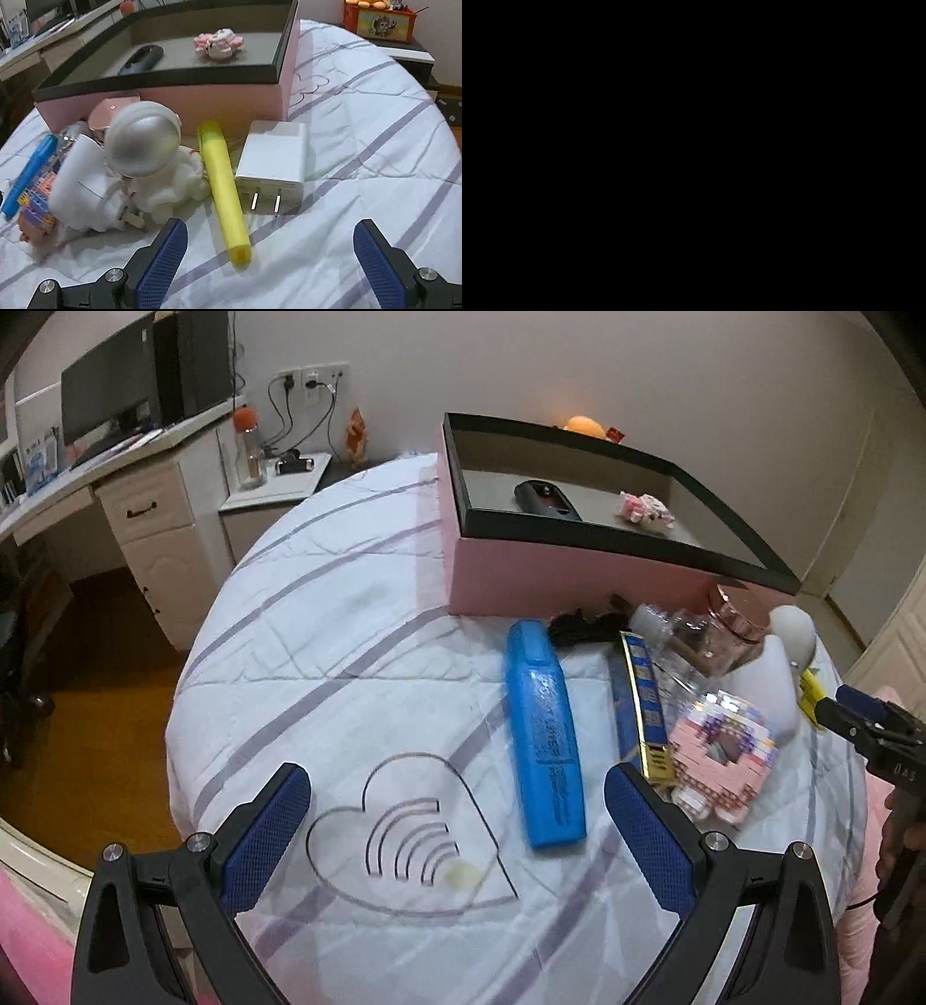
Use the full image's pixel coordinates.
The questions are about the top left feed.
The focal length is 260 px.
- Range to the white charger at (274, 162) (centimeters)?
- ~14.7 cm
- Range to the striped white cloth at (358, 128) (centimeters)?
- ~18.7 cm
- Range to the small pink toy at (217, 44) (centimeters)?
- ~25.9 cm
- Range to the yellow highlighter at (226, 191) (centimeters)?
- ~13.2 cm
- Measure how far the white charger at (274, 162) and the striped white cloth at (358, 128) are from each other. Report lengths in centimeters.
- ~8.0 cm
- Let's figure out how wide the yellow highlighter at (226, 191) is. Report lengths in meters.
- ~0.014 m
